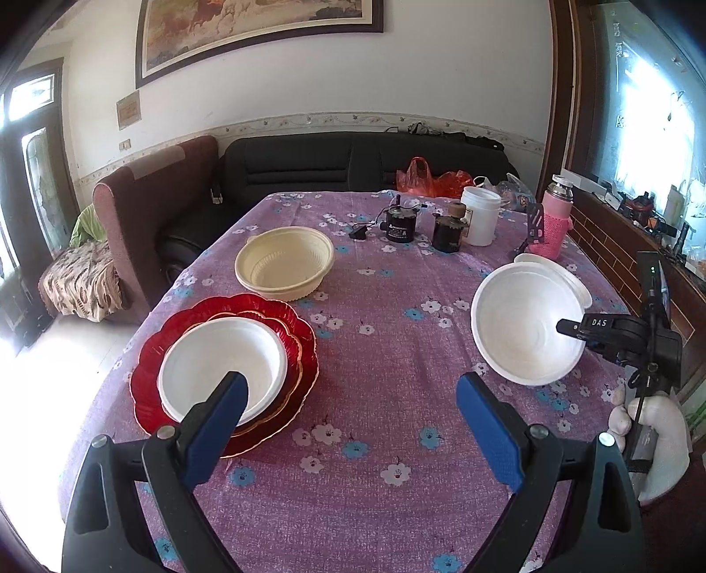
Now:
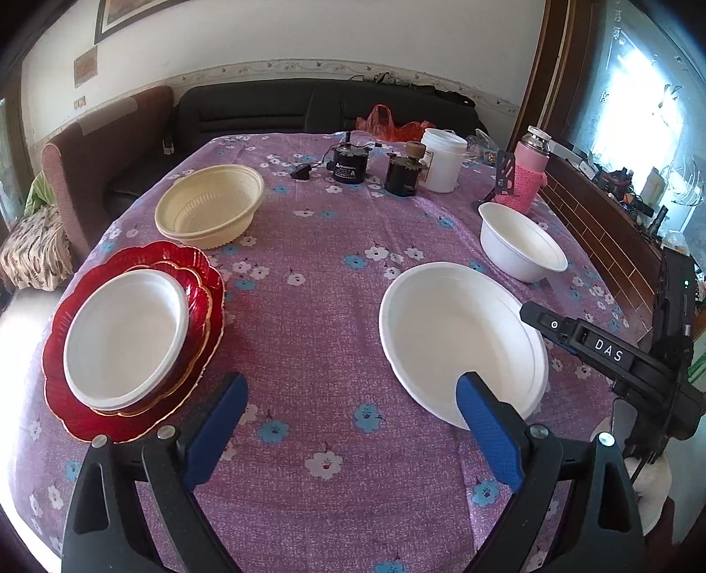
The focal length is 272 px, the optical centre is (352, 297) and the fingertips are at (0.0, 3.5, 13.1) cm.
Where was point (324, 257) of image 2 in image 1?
[388, 310]
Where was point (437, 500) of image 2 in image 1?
[485, 501]
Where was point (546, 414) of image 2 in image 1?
[572, 432]
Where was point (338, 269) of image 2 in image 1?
[400, 320]
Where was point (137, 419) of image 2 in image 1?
[234, 440]
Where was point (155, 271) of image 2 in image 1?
[247, 319]
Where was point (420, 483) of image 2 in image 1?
[471, 488]
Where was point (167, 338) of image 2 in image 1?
[265, 376]
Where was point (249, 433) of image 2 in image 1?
[335, 451]
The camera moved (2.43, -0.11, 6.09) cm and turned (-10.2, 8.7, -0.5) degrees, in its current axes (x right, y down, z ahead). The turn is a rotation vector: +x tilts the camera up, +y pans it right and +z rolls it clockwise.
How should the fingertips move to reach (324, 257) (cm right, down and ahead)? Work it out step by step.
Same point in image 1: (388, 310)
Lens distortion: small
Corrected for the turn = (388, 310) rotated by (10.2, -8.7, 0.5) degrees = (347, 262)
Shift in x = 347 − 324 = 23 px
Pixels from centre = 347 − 352 = -5 px
Depth = (focal length × move right − pixels from centre × move ahead) ÷ shift = (272 × 2.43 − (-5) × 6.09) ÷ 23 = (660.96 − (-30.45)) ÷ 23 = 691.41 ÷ 23 = 30.1 cm
Right of the camera = (x − centre x) × depth ÷ focal length = (324 − 352) × 30.1 ÷ 272 = -3.1 cm
Down from the camera = (y − centre y) × depth ÷ focal length = (257 − 297) × 30.1 ÷ 272 = -4.4 cm
From the fingertips = (right, down, depth) − fingertips = (-3.1, -4.4, 30.1) − (0.0, 3.5, 13.1) = (-3.1, -7.9, 17.0) cm
Between the fingers? no
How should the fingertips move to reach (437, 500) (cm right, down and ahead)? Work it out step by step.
Same point in image 1: (485, 501)
Lens distortion: too large to triangulate
Estimated depth ≈ 15.1 cm
Right of the camera ≈ 6.3 cm
Down from the camera ≈ 14.9 cm
From the fingertips = (right, down, depth) − fingertips = (6.3, 14.9, 15.1) − (0.0, 3.5, 13.1) = (6.3, 11.4, 2.0) cm
Between the fingers? no
